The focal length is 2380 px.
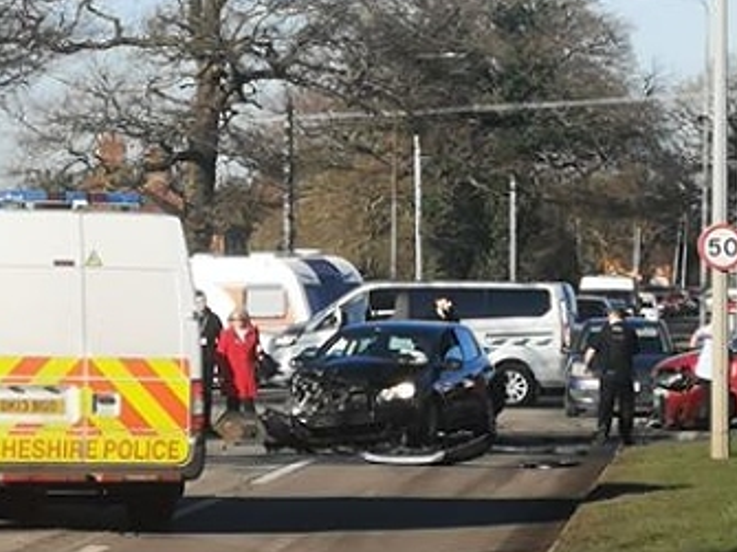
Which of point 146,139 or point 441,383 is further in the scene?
point 146,139

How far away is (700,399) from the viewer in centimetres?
3273

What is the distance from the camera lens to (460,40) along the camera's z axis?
54.3 metres

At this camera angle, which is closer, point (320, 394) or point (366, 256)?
point (320, 394)

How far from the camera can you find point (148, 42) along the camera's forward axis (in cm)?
4628

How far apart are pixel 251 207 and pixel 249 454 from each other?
3142 centimetres

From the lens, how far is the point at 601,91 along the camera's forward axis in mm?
73665

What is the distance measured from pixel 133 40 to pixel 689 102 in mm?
31852

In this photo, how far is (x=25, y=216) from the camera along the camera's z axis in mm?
17356

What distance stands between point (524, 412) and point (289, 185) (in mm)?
13261

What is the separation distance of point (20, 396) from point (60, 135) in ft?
97.9

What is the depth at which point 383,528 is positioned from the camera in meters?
18.6

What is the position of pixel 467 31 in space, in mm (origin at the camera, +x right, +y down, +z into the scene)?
(2579, -6361, 62097)

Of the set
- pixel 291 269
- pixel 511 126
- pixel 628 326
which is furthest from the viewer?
pixel 511 126

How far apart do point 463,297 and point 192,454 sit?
80.4 ft

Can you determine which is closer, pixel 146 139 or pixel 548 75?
pixel 146 139

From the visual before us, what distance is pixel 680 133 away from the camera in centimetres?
7740

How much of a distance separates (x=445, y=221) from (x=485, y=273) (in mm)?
2575

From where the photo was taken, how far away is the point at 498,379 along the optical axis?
128 feet

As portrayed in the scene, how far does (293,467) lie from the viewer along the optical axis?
24.9 meters

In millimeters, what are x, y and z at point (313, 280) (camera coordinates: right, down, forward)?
(-1032, 83, 44677)

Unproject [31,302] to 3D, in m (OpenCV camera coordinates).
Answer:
(-2.44, 0.19, 17.26)

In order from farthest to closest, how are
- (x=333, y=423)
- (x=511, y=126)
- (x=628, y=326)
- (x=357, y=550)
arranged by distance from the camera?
1. (x=511, y=126)
2. (x=628, y=326)
3. (x=333, y=423)
4. (x=357, y=550)
